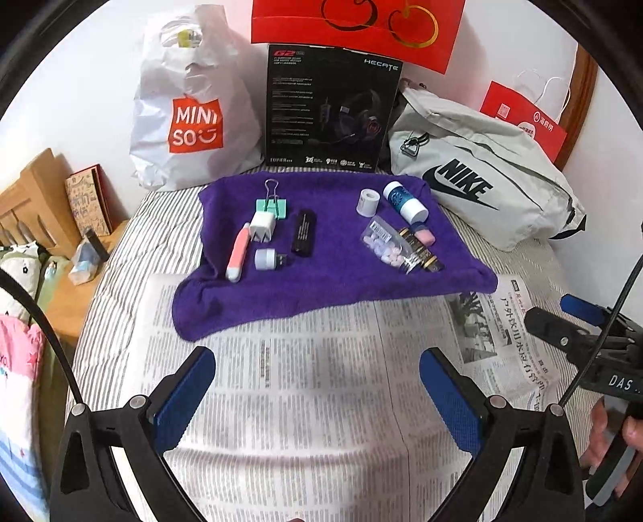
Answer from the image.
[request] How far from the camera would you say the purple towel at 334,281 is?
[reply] Close to 24.0 cm.
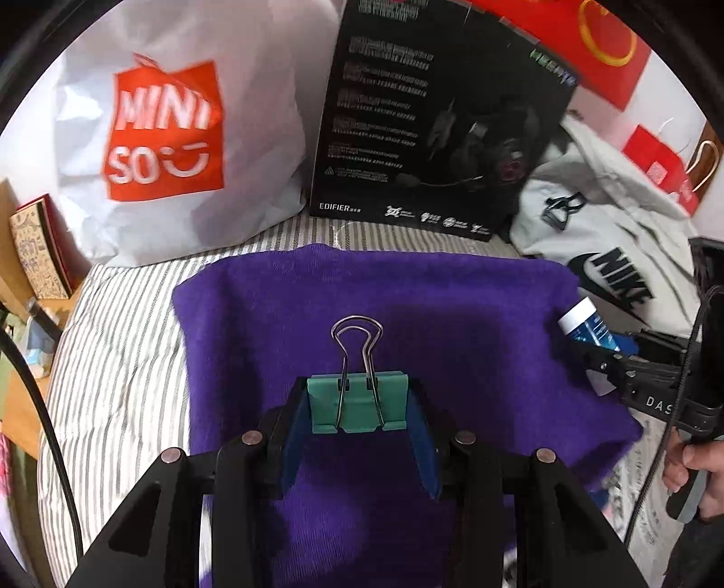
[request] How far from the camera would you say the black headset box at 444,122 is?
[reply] Close to 18.0 cm.
